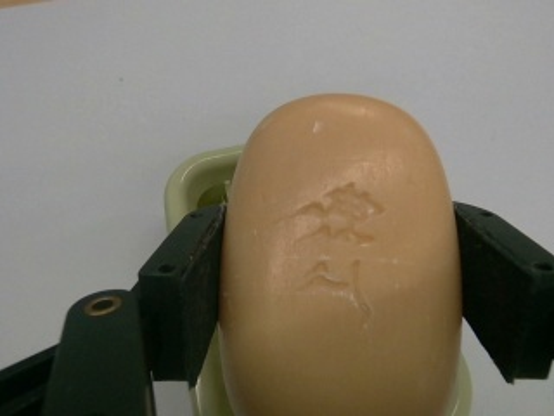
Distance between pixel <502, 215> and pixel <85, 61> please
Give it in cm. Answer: Roughly 25 cm
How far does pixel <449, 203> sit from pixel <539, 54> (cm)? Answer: Roughly 22 cm
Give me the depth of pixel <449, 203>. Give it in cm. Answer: Roughly 8 cm
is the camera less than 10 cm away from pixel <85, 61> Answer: No
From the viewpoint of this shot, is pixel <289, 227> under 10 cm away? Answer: Yes
